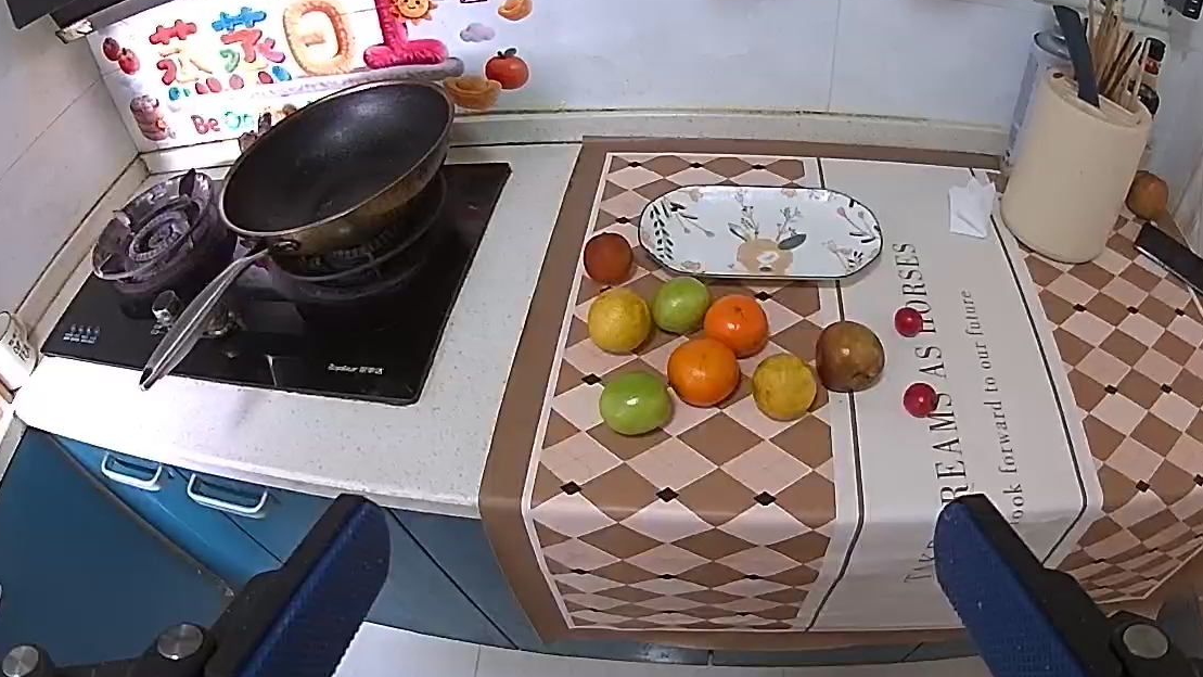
Would the wok sit on the left once the photo is rotated through 180 degrees? no
To put a marker next to the wok on the side nearest the green fruit at 632,401, should it go on the left or right of the wok in the photo? right
Rejecting the object shown higher in the frame, which of the wok or the small reddish fruit at 506,68 would be chosen? the wok
If the robot collected items in top-down order as shown in the photo, which of the small reddish fruit at 506,68 or the wok would be collected earlier? the small reddish fruit
With a depth crop keeping only points farther than some threshold, which of the small reddish fruit at 506,68 or the green fruit at 632,401 could be kept while the other is removed? the small reddish fruit
